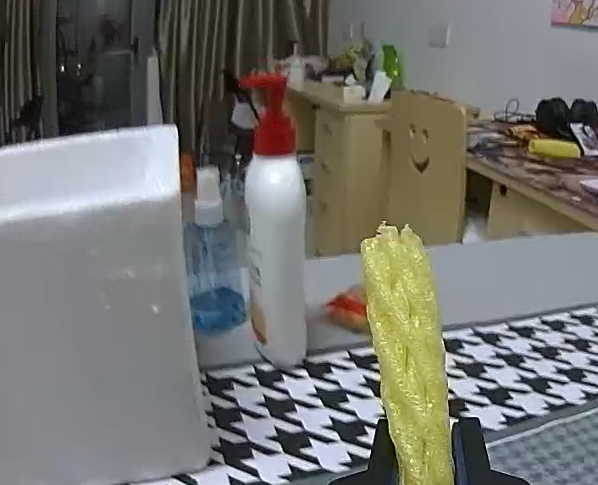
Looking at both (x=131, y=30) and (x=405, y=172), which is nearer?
(x=405, y=172)

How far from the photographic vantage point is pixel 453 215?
1.149m

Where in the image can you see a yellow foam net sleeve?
(414, 388)

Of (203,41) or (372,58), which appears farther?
(203,41)

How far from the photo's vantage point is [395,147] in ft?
4.541

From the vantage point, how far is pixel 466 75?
2.036 m

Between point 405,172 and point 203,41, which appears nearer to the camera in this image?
point 405,172

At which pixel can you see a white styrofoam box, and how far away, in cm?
(41,303), 21.9 cm

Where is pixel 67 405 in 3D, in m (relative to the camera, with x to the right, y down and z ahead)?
(-0.123, 0.077, 0.240)

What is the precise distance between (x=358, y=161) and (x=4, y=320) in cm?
174.2

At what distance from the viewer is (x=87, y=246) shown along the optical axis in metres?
0.216

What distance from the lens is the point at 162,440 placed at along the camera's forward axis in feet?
0.867

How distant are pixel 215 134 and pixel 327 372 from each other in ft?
10.525

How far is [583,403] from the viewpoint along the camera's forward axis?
316mm

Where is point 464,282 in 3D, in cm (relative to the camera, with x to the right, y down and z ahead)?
(16.4, 3.9, 49.9)

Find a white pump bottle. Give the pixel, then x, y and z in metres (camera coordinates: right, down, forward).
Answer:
[276, 235], at (-0.015, -0.004, 0.340)

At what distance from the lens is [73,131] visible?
12.049 feet

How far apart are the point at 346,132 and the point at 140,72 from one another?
8.038ft

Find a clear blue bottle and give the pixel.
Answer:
(215, 261)

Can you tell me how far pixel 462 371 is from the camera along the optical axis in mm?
363

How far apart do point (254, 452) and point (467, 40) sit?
6.859 ft
